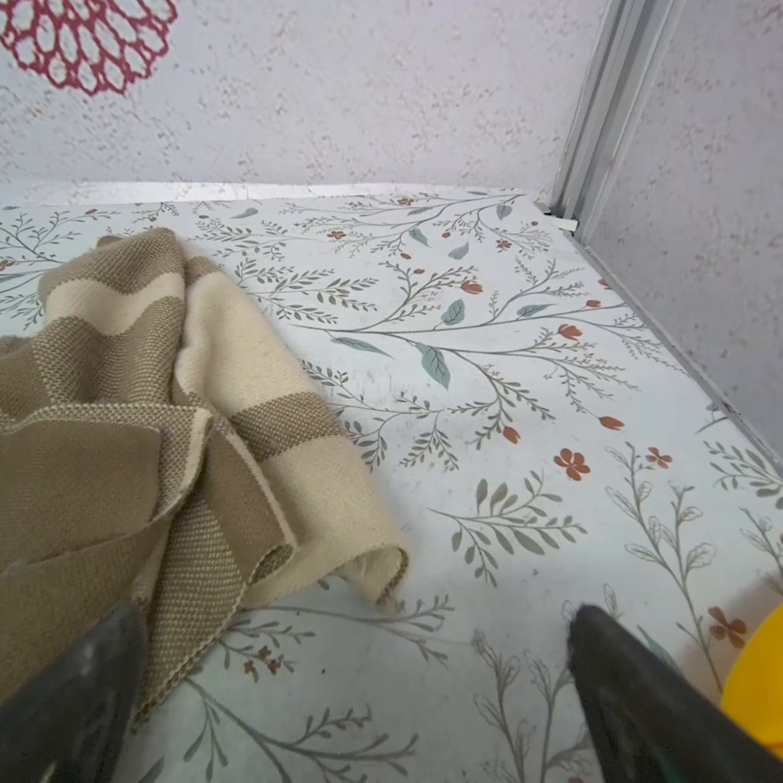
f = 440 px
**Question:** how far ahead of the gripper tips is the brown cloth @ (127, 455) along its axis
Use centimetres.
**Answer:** 8.4

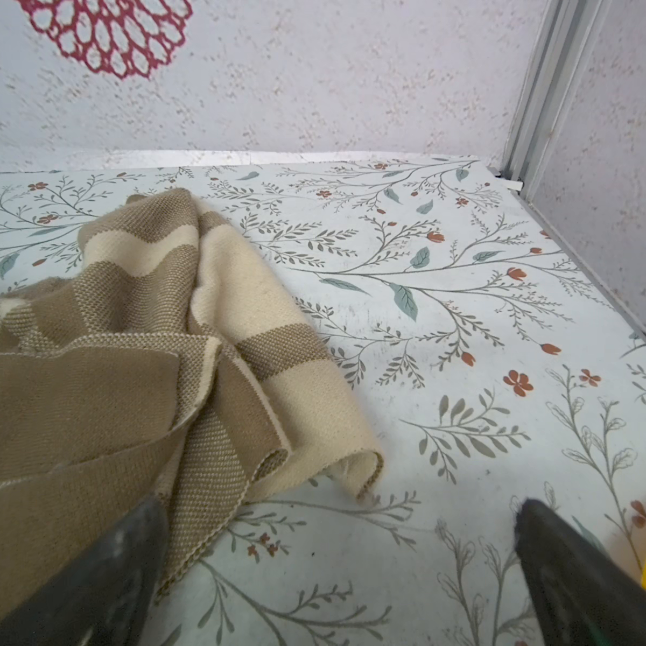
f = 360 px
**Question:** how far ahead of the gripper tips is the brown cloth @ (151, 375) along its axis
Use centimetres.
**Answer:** 8.4

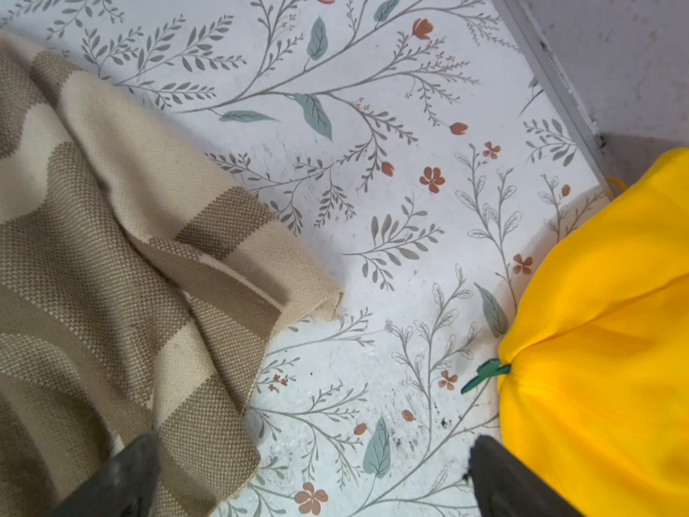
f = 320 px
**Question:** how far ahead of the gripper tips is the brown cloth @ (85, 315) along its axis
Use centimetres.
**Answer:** 8.3

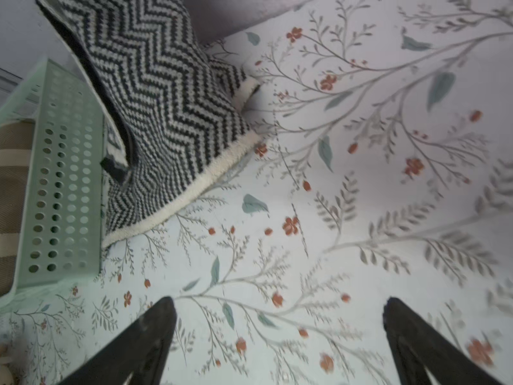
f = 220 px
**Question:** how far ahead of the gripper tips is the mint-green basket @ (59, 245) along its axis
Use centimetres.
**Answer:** 15.0

